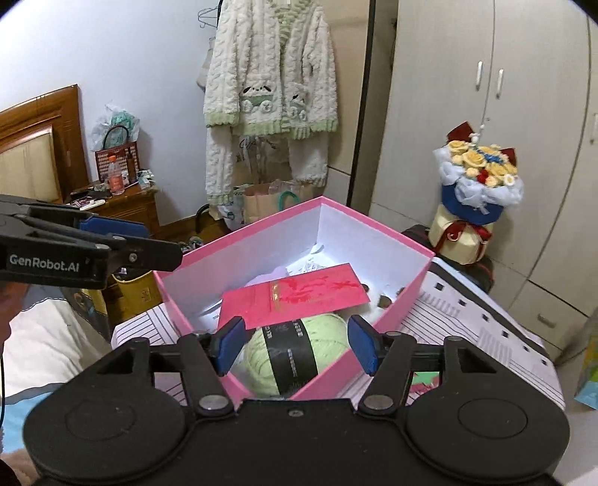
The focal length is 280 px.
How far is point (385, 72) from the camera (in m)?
0.984
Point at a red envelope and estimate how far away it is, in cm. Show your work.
Position in the image: (295, 295)
Edges: (219, 314), (360, 282)
Size in pixels = √((360 − 219)² + (314 − 282)²) = 145 px
Physical size ≈ 17.7 cm
Depth = focal length × physical size / size in pixels = 280 × 17.7 / 145 = 34.2 cm
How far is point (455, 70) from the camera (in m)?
0.634
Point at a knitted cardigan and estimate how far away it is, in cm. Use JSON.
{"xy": [269, 97], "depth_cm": 89.4}
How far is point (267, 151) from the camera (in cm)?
147.9
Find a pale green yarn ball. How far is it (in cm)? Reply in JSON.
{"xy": [295, 354], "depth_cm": 25.7}
